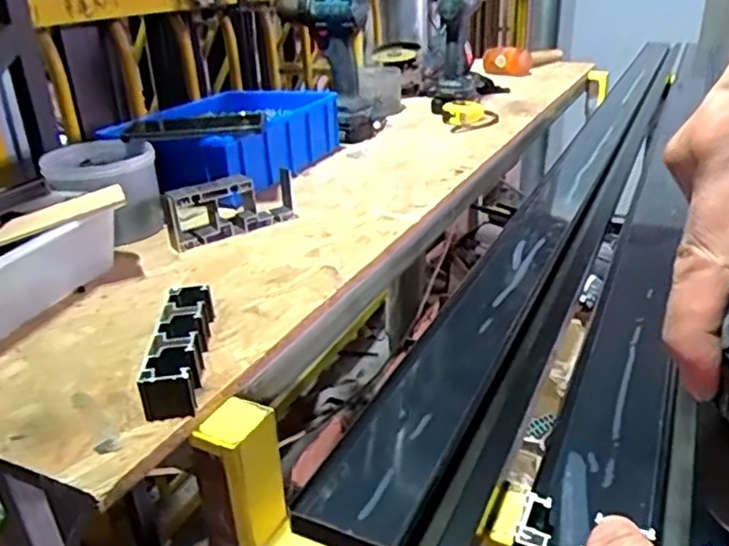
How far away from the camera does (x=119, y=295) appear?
0.59m

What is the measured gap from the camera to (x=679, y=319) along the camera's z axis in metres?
0.22

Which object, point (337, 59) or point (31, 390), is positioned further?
point (337, 59)

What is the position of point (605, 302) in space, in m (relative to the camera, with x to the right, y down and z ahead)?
(0.197, 0.024, 0.526)

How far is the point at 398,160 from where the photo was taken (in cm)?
93.8

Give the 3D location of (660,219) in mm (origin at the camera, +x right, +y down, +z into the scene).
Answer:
(308, -56, 672)

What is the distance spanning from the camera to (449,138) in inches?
41.41

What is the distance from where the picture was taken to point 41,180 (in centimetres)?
64.4

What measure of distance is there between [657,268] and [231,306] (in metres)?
0.37

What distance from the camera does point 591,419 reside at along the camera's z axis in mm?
391

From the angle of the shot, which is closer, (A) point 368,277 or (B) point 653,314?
(B) point 653,314

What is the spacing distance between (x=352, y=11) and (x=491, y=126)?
303 mm

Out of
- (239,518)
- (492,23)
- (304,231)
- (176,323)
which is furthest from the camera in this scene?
(492,23)

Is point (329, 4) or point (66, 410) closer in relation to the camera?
point (66, 410)

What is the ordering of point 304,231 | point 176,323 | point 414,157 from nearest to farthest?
point 176,323 → point 304,231 → point 414,157

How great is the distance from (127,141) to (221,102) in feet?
0.99

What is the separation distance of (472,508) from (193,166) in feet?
1.79

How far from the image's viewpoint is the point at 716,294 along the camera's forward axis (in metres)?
0.22

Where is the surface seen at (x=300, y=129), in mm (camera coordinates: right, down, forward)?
(-88, -198, 890)

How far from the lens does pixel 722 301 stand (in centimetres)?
21.6

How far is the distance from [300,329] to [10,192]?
322 mm

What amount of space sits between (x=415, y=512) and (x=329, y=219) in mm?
456

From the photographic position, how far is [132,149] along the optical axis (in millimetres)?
756
